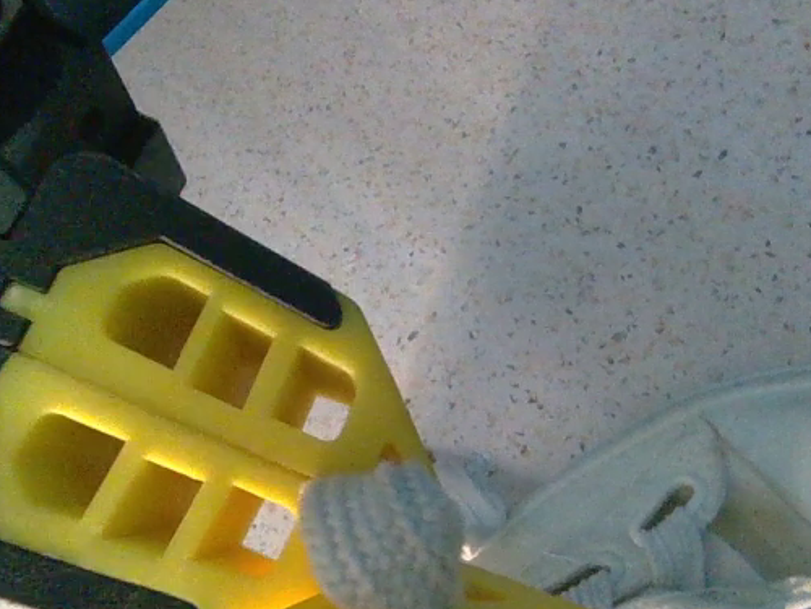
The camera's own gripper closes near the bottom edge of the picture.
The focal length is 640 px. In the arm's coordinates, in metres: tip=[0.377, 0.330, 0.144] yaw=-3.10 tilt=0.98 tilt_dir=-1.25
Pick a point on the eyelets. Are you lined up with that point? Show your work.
Eyelets: at (670, 507)
Spot straight below the gripper: (431, 593)
Error right in the image ≈ 0.033 m
Error up in the image ≈ 0.027 m
Image right, in the arm's axes = (cos(yaw), sin(yaw)) = (cos(-3.10), sin(-3.10)) = (-0.999, -0.042)
Image up, in the arm's axes = (-sin(yaw), cos(yaw)) = (0.042, -0.999)
Move = error right * image right + error up * image up = 0.033 * (-0.999, -0.042) + 0.027 * (0.042, -0.999) = (-0.032, -0.028) m
Target = tip + move = (0.377, 0.330) + (-0.032, -0.028) = (0.345, 0.302) m
Distance to move = sqrt((-0.032)^2 + (-0.028)^2) = 0.043 m
Lined up (within 0.02 m)? 0.043 >= 0.02, so no
